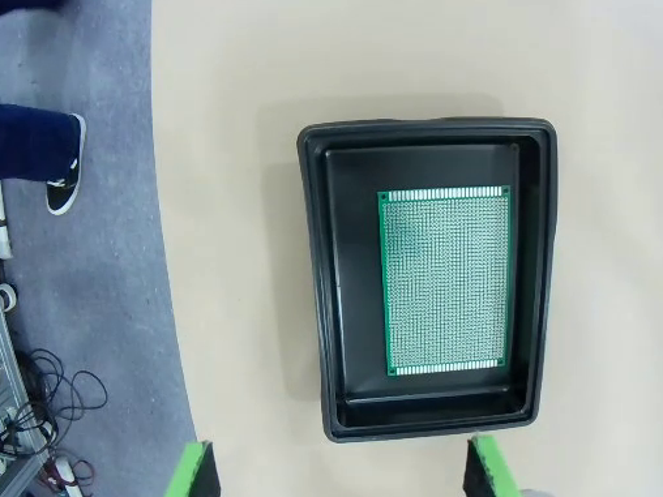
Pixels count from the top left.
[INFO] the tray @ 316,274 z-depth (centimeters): 25
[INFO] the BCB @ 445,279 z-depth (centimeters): 28
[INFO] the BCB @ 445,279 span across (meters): 0.08
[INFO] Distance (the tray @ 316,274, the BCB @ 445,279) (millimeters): 84
